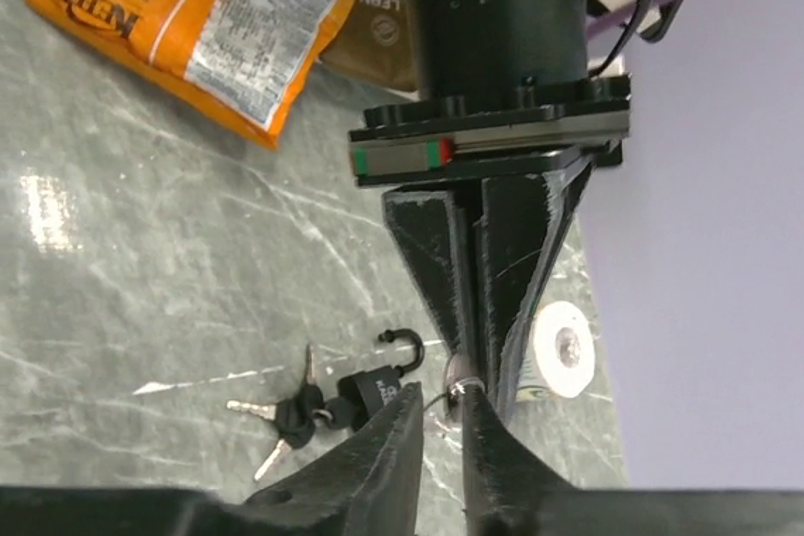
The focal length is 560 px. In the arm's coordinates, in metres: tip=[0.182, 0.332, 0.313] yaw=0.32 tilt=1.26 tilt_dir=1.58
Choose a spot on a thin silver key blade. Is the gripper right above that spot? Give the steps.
Thin silver key blade: at (282, 447)
Where the gripper would land: (135, 440)
Error right in the picture ≈ 0.104 m
Error up in the picture ≈ -0.001 m
Picture right, in the arm's axes = (cos(yaw), sin(yaw)) = (cos(0.32), sin(0.32)) = (0.949, 0.315)
Picture up, in the arm's axes = (-sin(yaw), cos(yaw)) = (-0.315, 0.949)
Move = error right · picture right + error up · picture up = 0.104 · (0.949, 0.315) + (-0.001) · (-0.315, 0.949) = (0.099, 0.032) m
Goal = tip + move = (0.182, 0.332) + (0.099, 0.032) = (0.281, 0.364) m
Length of the move = √(0.099² + 0.032²) = 0.104 m
Lined up (within 0.02 m)? 0.104 ≥ 0.02, so no
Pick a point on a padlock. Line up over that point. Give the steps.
Padlock: at (363, 394)
Where the gripper would land: (135, 440)
Error right in the picture ≈ 0.159 m
Error up in the picture ≈ 0.044 m
Picture right, in the arm's axes = (cos(yaw), sin(yaw)) = (cos(0.32), sin(0.32)) = (0.949, 0.315)
Picture up, in the arm's axes = (-sin(yaw), cos(yaw)) = (-0.315, 0.949)
Move = error right · picture right + error up · picture up = 0.159 · (0.949, 0.315) + 0.044 · (-0.315, 0.949) = (0.137, 0.092) m
Goal = tip + move = (0.182, 0.332) + (0.137, 0.092) = (0.319, 0.424) m
Length of the move = √(0.137² + 0.092²) = 0.165 m
Lined up to begin with (within 0.02 m)? 0.165 ≥ 0.02, so no
